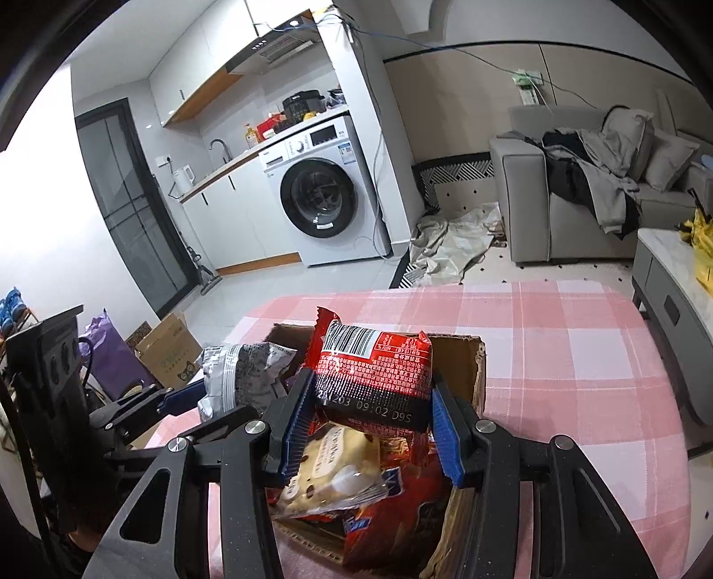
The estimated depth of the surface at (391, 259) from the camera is 1635 mm.
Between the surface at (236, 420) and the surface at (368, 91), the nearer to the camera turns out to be the surface at (236, 420).
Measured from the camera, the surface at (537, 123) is 1192 mm away.
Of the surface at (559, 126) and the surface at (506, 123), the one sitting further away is the surface at (506, 123).
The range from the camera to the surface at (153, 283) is 1924 mm.
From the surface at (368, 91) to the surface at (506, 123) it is 982 mm.
